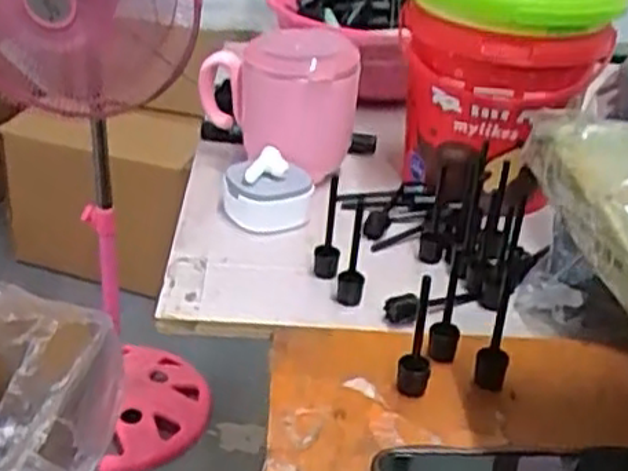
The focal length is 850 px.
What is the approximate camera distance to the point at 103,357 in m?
0.853

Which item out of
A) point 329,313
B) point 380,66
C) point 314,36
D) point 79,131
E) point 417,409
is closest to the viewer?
point 417,409

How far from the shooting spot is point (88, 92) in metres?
1.121

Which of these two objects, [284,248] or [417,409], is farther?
[284,248]

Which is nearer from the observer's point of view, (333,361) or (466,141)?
(333,361)

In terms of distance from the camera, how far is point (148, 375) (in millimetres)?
1434

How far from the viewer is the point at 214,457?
1.329m

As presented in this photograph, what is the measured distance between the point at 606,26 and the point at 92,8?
685mm

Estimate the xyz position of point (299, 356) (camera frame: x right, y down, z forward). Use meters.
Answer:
(-0.007, 0.061, 0.432)

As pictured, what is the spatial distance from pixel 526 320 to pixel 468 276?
4.0cm

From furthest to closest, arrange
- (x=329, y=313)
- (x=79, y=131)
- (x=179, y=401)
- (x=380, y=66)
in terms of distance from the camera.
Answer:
1. (x=79, y=131)
2. (x=179, y=401)
3. (x=380, y=66)
4. (x=329, y=313)

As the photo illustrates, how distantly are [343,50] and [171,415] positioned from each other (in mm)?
944

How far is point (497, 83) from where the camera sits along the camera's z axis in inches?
20.51

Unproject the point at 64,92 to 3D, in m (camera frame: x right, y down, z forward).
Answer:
(-0.332, -0.189, 1.116)

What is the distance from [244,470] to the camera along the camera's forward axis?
4.304ft

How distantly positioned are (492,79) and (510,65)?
1.5 centimetres

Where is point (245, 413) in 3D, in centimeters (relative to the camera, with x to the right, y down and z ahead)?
(-12.3, 32.1, 152.5)

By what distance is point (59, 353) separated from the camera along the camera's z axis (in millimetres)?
860

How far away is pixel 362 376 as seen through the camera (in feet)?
1.349

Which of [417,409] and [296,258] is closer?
[417,409]

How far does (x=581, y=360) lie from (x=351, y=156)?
250mm

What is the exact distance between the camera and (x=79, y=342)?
0.859 metres

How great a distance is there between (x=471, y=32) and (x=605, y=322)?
183 millimetres
